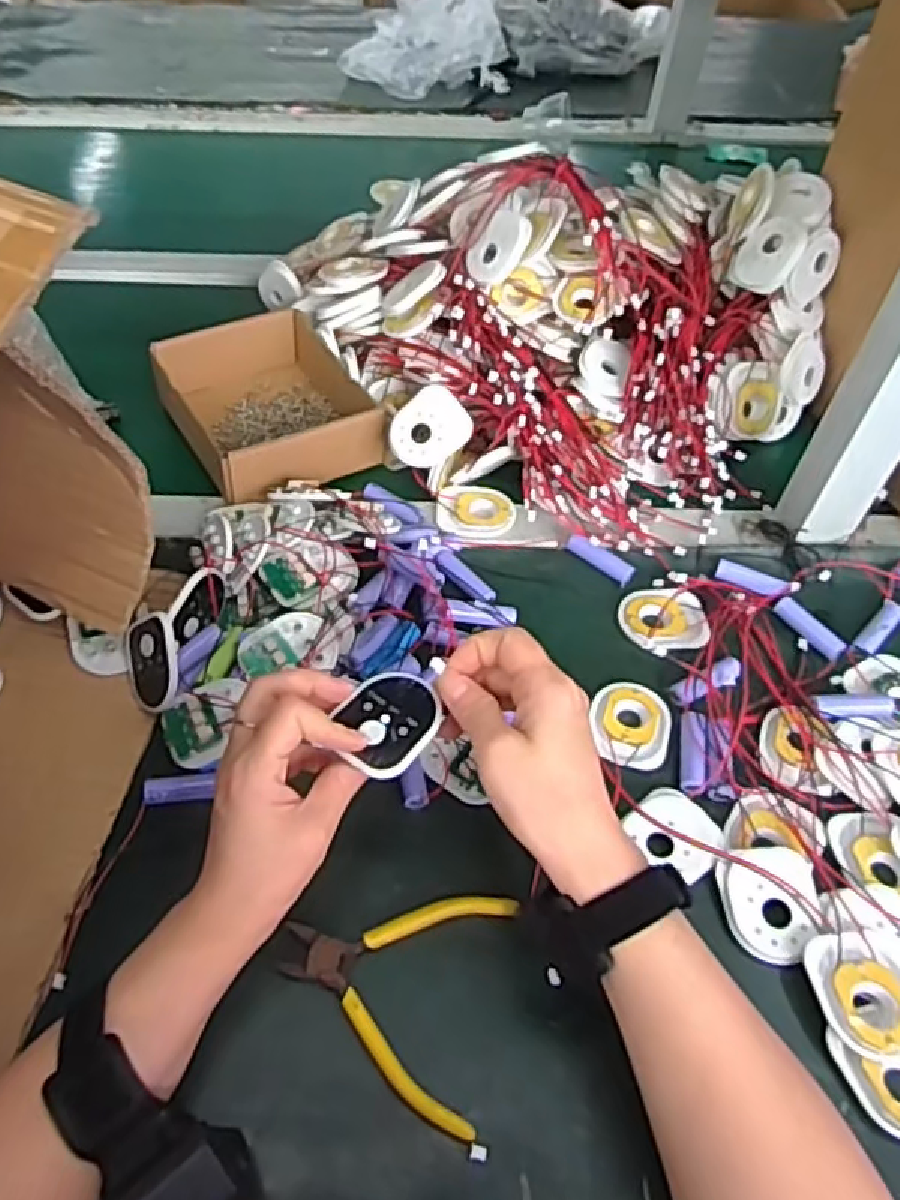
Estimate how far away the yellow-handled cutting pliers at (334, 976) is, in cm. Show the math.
Edge pixels: (476, 894), (475, 1161)
Real size parallel to the image plane ≈ 13.5 cm
Apparent size = √((476 - 475)² + (1161 - 894)²) = 267 px
Focal length ≈ 870 px
Distance from the camera = focal length · real size / apparent size = 870 · 13.5 / 267 = 44.0 cm
